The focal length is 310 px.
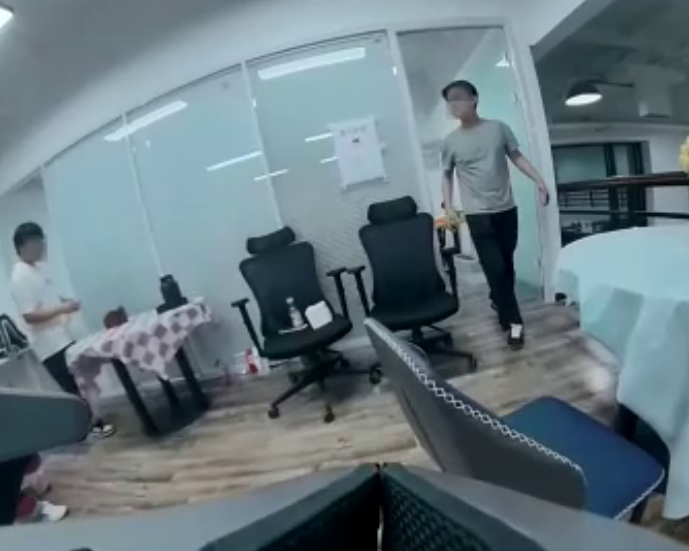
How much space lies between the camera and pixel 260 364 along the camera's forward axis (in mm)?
2309

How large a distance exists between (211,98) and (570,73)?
185.51 inches

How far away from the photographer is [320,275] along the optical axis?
2.290m

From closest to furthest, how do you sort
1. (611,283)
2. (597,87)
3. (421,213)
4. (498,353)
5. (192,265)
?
(611,283) → (498,353) → (421,213) → (192,265) → (597,87)

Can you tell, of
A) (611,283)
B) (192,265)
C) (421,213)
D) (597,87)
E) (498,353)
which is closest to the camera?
(611,283)

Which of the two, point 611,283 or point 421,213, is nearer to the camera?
point 611,283

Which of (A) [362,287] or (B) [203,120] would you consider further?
(B) [203,120]

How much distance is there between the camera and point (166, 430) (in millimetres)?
1869

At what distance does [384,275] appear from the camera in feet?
6.603

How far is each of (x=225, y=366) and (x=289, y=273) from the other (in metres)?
1.011

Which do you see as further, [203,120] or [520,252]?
[520,252]

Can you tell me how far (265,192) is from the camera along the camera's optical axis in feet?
7.423

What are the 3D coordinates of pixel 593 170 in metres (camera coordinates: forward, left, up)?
(4.419, -4.290, 1.985)

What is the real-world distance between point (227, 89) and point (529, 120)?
2291 mm

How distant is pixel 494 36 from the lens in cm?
211.6

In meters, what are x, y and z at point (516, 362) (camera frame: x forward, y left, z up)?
(1.614, -1.007, -0.500)

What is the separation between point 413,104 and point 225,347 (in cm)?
238.7

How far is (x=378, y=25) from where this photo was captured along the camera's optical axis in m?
2.055

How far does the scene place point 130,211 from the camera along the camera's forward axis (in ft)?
7.648

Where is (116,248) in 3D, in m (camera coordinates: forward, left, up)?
(2.372, 1.905, 0.257)

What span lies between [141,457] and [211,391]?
0.765 meters

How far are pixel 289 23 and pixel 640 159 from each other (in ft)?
20.853

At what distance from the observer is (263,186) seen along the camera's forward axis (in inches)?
88.87
